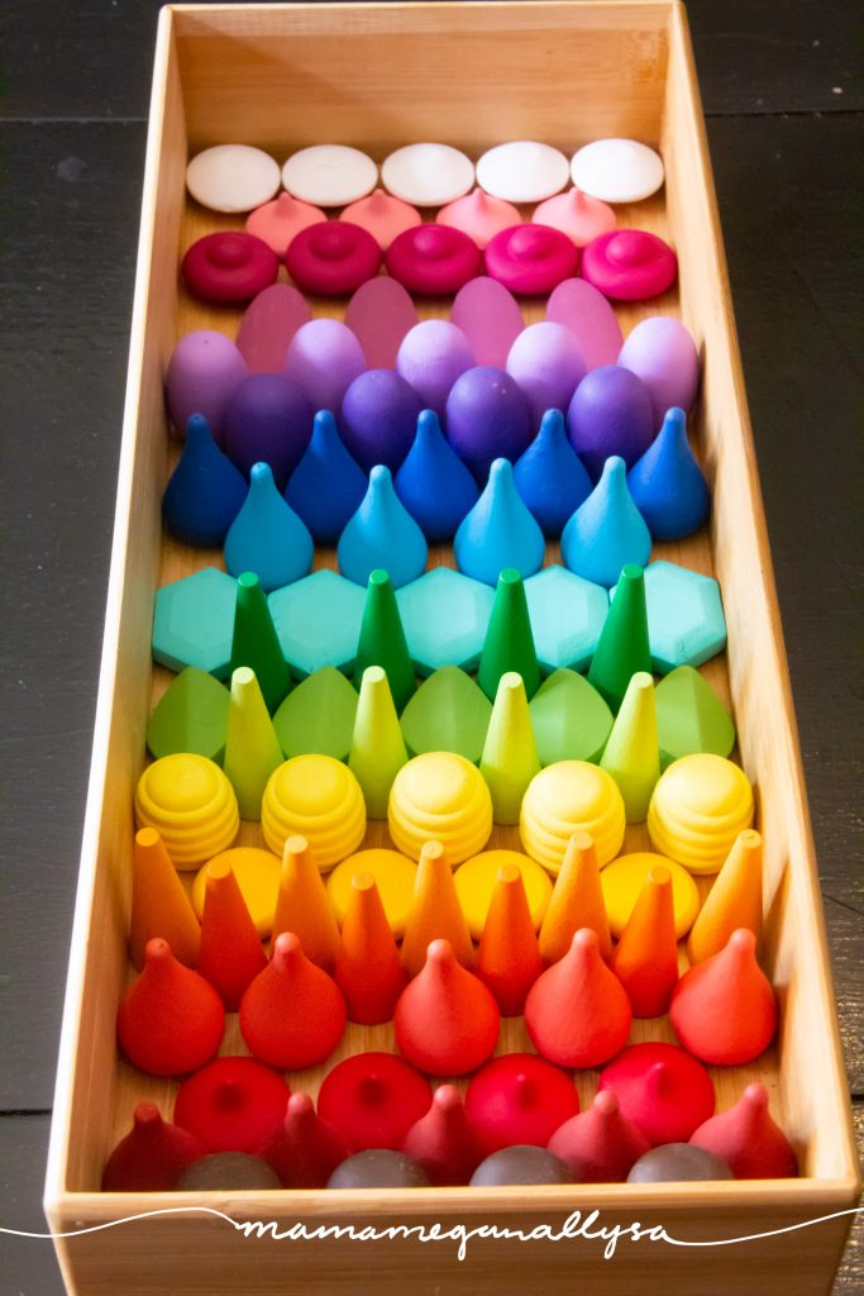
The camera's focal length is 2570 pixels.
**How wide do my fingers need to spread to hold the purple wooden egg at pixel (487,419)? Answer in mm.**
Something like 24mm.

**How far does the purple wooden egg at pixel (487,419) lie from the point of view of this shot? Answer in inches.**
About 30in from the camera.

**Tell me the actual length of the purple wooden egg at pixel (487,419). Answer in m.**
0.03m.

